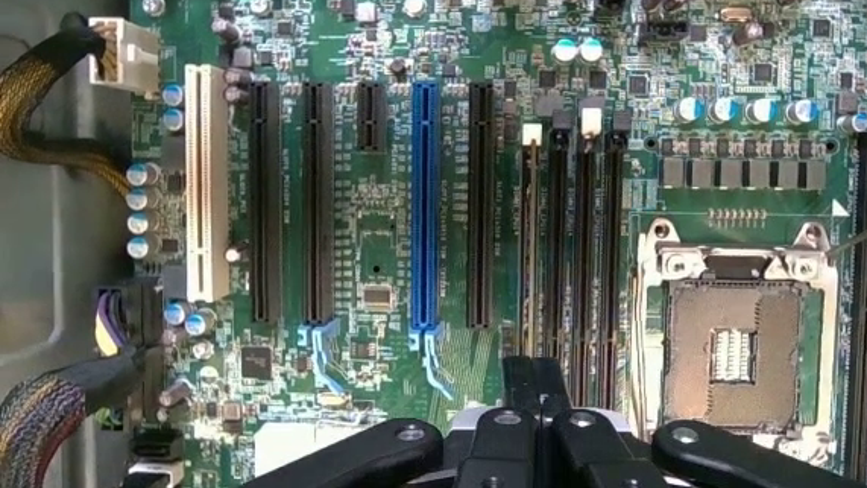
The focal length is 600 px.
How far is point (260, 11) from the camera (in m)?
0.223
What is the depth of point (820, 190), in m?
0.221
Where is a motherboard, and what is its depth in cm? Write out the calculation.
Position in the image: (406, 180)
Edges: (129, 220), (860, 186)
Span in the image = √((860 − 129)² + (220 − 186)²) = 732 px
Actual span ≈ 27.3 cm
Distance from the camera = focal length × actual span / span in the image = 600 × 27.3 / 732 = 22.4 cm
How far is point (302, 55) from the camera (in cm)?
22.6
